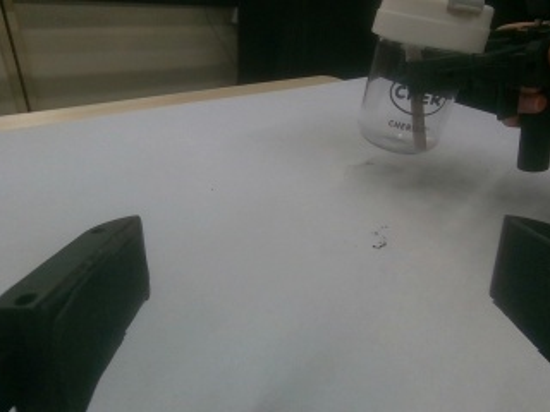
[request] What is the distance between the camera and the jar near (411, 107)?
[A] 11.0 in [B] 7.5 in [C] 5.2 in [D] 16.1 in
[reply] A
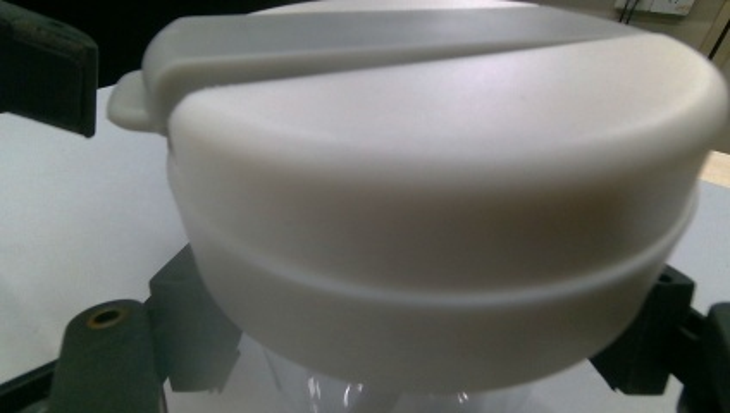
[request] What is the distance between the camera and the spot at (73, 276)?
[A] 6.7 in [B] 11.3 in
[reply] A
